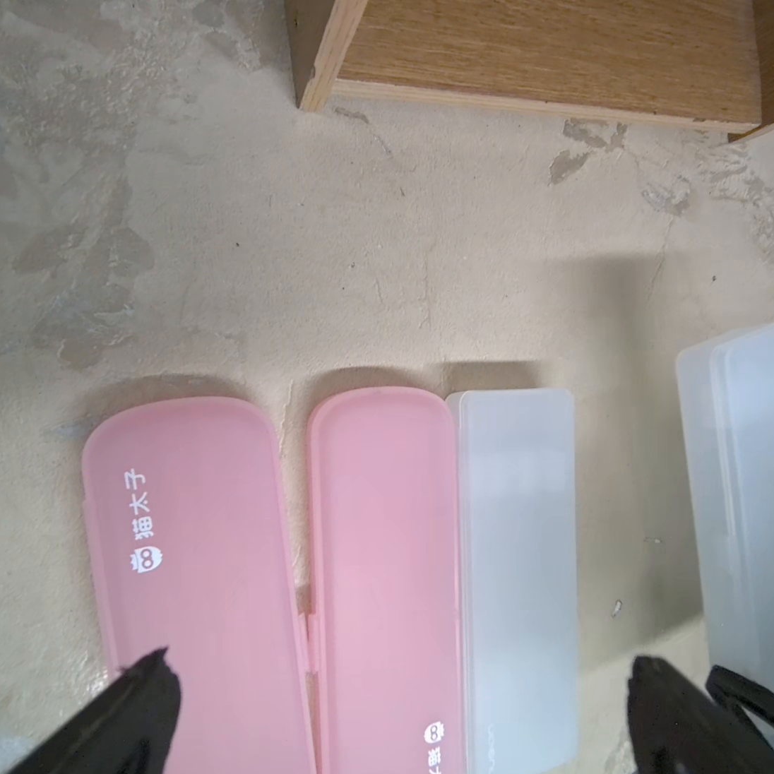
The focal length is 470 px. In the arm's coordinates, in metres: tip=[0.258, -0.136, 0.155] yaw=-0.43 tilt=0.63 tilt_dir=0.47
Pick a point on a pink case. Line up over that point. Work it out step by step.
Pink case: pixel (379, 436)
Going straight down, the gripper lands at: (293, 537)
Error right in the picture ≈ 0.039 m
Error up in the picture ≈ 0.041 m
Picture right, in the arm's axes = (cos(yaw), sin(yaw)) = (cos(-0.43), sin(-0.43)) = (0.909, -0.417)
Picture up, in the arm's axes = (-sin(yaw), cos(yaw)) = (0.417, 0.909)
Move = error right × picture right + error up × picture up = 0.039 × (0.909, -0.417) + 0.041 × (0.417, 0.909) = (0.053, 0.021) m
New position = tip + move = (0.258, -0.136) + (0.053, 0.021) = (0.311, -0.115) m
Distance to move = √(0.053² + 0.021²) = 0.057 m
Already lined up (within 0.02 m)? 0.057 ≥ 0.02, so no
